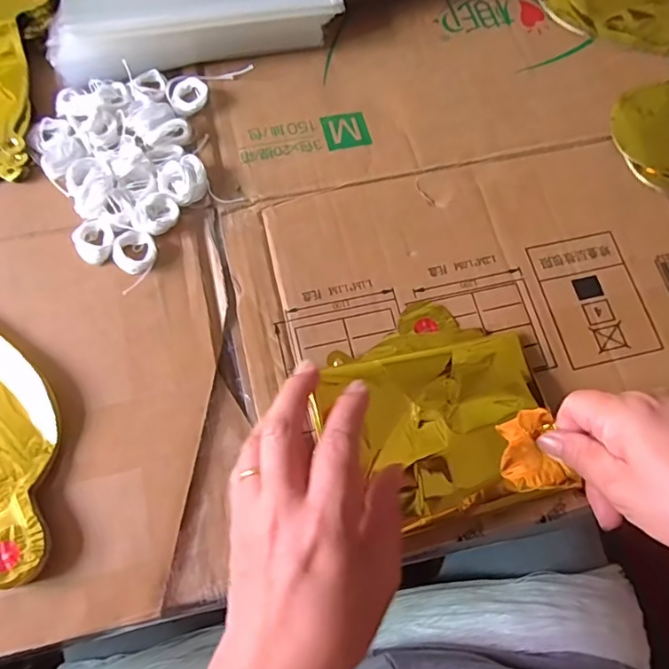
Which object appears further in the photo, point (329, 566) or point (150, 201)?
point (150, 201)

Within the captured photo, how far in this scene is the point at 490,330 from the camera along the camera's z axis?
0.349 metres

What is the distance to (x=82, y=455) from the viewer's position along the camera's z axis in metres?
0.312

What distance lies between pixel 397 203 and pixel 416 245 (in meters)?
0.035

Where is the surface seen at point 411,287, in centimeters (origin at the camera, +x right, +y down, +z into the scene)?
(5.2, -3.1, 35.7)

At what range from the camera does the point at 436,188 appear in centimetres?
38.4

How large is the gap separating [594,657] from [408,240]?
1.248 feet

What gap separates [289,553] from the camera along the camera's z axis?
0.231m

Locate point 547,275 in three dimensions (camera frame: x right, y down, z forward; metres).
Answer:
(0.147, -0.041, 0.364)

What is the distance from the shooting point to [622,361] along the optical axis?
34.6 centimetres

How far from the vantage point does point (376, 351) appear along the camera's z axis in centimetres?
33.5

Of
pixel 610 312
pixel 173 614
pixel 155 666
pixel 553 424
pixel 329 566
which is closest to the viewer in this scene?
pixel 329 566

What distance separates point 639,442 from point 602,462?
2.8 centimetres

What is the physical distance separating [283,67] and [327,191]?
0.424ft

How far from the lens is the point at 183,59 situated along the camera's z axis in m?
0.419

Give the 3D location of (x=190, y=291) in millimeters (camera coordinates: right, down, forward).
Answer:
(-96, -29, 352)

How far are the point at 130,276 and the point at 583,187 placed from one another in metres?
0.328

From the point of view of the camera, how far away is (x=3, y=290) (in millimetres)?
348

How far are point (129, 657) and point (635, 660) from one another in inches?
17.23

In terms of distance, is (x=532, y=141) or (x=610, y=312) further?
(x=532, y=141)

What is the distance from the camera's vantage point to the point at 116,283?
351 mm

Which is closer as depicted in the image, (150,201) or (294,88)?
(150,201)

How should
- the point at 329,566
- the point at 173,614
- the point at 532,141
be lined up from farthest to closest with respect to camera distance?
the point at 532,141 > the point at 173,614 > the point at 329,566
